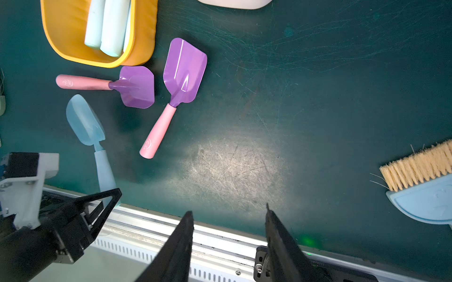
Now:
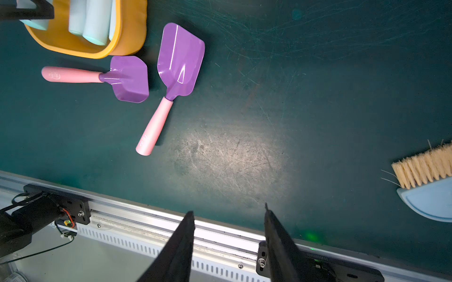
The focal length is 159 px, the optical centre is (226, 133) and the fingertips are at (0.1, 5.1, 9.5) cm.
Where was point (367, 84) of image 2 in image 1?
[354, 93]
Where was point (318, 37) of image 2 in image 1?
[308, 51]
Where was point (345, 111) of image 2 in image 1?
[334, 117]
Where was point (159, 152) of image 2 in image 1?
[161, 156]
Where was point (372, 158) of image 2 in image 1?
[361, 161]
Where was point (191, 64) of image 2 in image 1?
[194, 74]
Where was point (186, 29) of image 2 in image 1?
[190, 44]
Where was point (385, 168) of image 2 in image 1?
[373, 172]
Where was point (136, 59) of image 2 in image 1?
[144, 69]
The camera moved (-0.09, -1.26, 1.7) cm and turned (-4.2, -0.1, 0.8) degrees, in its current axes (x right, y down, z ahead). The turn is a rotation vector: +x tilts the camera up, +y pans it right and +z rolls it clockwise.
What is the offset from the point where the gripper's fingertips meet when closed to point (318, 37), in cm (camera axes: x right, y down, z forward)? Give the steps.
Match in image 1: (308, 51)
Lens distortion: small
With the camera's turn undone = (308, 51) rotated by (4.2, 0.1, -0.8) degrees = (311, 34)
Disparity in x = 311 − 318 = -7 px, too small to triangulate
Depth by eye ≈ 20.4 cm
Right of the camera ≈ 11.9 cm
Down from the camera ≈ -11.6 cm
From the fingertips = (right, down, depth) − fingertips = (11.9, -11.6, 20.4) − (0.1, 5.1, 9.5) = (11.8, -16.7, 10.9) cm
Between the fingers? no
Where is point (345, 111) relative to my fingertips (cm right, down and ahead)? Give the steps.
Match in image 1: (334, 117)
Lens distortion: small, but non-square pixels can throw off triangulation
Depth by eye ≈ 21.8 cm
Right of the camera ≈ 16.3 cm
Down from the camera ≈ -2.8 cm
From the fingertips = (right, down, depth) − fingertips = (16.3, -2.8, 21.8) − (0.1, 5.1, 9.5) = (16.2, -7.9, 12.3) cm
Between the fingers? no
